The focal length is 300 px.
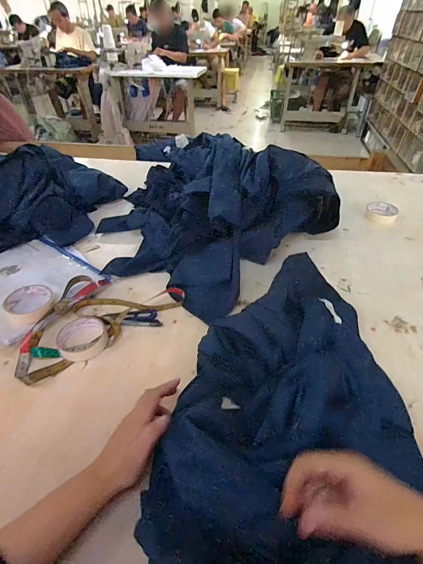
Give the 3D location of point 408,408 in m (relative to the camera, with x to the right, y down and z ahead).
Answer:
(0.289, 0.186, 0.446)

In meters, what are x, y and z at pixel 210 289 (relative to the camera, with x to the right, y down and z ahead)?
(-0.003, 0.015, 0.609)

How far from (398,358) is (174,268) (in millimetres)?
450

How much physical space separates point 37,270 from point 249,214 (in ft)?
1.61

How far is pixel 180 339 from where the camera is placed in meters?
0.55

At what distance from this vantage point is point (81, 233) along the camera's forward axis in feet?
2.88

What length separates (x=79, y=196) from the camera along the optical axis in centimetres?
86.5

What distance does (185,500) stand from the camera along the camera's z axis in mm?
332

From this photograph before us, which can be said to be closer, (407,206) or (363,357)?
(363,357)

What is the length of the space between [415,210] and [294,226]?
16.82 inches

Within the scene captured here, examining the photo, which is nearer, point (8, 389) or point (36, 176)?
point (8, 389)

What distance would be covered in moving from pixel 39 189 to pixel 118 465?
0.74 meters

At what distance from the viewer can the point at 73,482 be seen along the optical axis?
34.1 centimetres

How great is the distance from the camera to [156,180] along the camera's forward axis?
0.93m

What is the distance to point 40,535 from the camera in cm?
30.5

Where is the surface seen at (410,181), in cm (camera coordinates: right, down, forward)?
(66.7, -33.7, 101.9)

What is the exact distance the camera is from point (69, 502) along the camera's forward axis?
327 mm

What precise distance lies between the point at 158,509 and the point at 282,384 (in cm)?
21.0

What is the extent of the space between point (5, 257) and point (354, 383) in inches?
30.62

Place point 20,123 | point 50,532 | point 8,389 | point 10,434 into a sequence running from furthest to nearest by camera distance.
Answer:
point 20,123
point 8,389
point 10,434
point 50,532

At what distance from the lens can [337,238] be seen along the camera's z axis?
784mm

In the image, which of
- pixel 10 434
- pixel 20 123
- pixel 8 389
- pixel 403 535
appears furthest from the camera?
pixel 20 123

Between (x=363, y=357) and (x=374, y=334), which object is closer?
(x=363, y=357)
